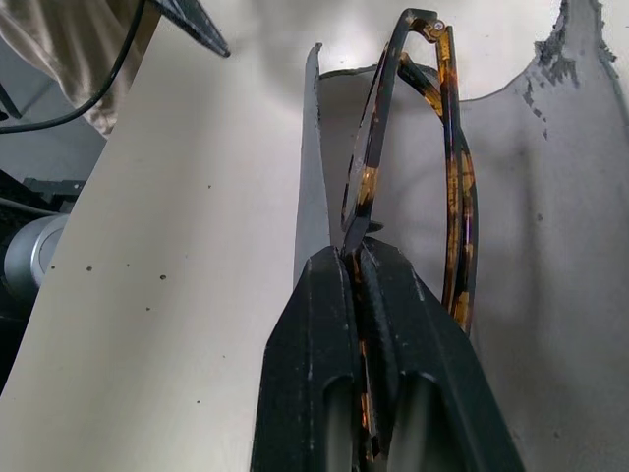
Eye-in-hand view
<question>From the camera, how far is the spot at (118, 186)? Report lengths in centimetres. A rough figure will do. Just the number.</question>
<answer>19</answer>
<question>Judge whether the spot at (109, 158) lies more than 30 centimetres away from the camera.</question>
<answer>no</answer>
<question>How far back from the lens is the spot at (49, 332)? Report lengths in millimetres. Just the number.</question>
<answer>163</answer>
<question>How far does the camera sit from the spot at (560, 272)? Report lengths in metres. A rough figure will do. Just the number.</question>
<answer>0.13</answer>
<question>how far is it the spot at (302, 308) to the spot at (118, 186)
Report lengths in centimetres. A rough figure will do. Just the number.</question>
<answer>16</answer>
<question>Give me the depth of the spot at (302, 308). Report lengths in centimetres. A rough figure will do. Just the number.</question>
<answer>7</answer>
